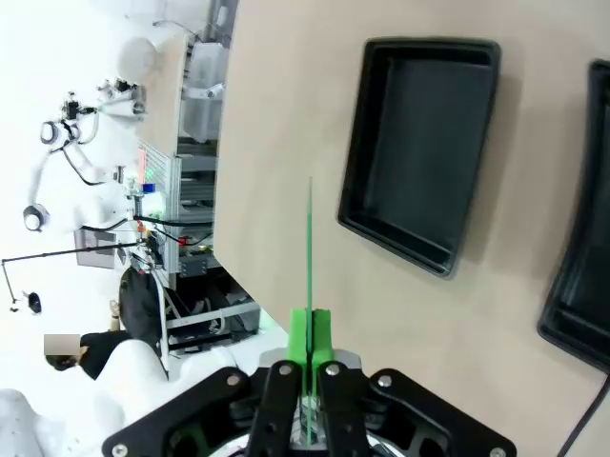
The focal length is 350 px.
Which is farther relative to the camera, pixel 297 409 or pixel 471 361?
pixel 471 361

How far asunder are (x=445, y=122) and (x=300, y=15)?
0.920 ft

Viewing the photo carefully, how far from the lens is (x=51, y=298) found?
232.1 cm

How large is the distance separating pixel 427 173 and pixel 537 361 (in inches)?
7.44

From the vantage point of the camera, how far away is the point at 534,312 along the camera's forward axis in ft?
0.718

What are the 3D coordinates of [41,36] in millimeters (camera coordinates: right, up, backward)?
(-2161, 1660, -1816)

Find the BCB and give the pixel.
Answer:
(311, 238)

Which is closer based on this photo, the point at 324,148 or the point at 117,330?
the point at 324,148

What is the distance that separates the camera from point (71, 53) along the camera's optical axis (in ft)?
6.721

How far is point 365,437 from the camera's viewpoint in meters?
0.077

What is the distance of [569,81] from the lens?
0.570 feet

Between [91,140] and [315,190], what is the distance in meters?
2.665

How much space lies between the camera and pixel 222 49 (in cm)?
160.8

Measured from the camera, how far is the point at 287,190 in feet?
1.543

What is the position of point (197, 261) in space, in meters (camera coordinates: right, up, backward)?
(-0.566, -0.122, -1.751)

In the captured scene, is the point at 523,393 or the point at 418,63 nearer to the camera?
the point at 523,393

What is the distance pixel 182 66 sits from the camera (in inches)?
50.05

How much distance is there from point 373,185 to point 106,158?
2.732 meters
